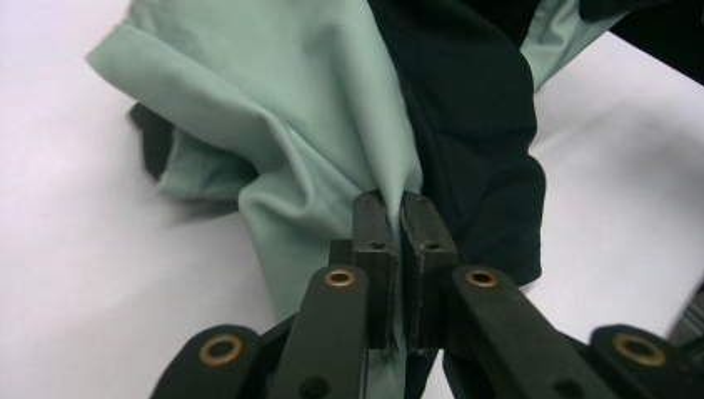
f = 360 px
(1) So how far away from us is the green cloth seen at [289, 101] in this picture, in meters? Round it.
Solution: Its depth is about 0.12m.
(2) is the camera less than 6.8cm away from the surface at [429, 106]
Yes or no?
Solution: no
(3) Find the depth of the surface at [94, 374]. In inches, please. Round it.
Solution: Roughly 5in.
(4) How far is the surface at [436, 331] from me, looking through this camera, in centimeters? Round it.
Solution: Approximately 8cm.
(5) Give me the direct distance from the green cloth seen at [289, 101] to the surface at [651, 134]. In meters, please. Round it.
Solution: It's about 0.32m.
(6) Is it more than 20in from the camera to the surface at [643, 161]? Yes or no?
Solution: no
